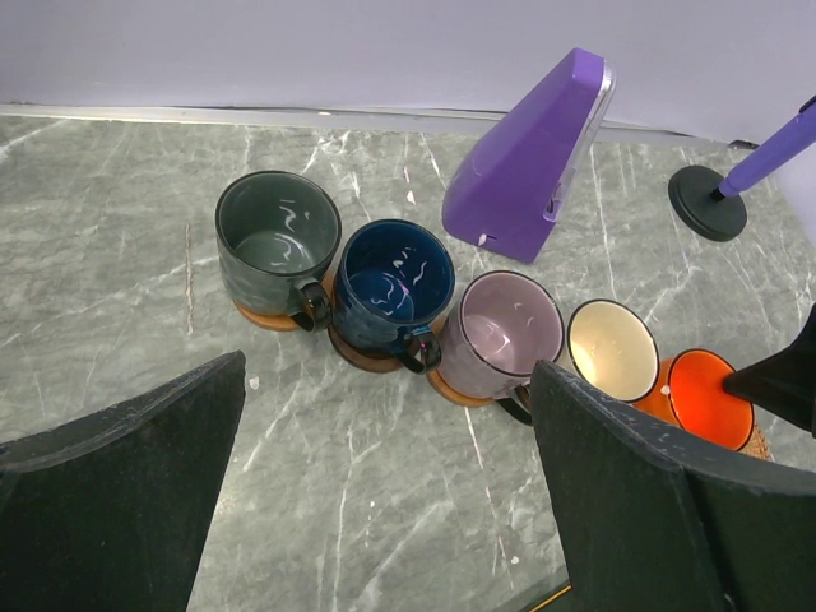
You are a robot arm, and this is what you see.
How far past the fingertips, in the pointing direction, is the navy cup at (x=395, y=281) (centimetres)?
22 cm
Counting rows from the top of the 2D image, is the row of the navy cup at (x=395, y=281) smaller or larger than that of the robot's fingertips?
Smaller
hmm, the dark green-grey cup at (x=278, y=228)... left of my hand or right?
Left
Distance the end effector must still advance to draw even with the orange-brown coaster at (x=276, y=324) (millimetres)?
177 mm
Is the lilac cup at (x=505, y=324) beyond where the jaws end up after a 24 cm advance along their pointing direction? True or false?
False
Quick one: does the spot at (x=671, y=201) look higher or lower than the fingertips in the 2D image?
Higher
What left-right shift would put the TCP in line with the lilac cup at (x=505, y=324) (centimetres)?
9 cm right
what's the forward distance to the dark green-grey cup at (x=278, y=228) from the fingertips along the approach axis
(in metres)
0.24 m
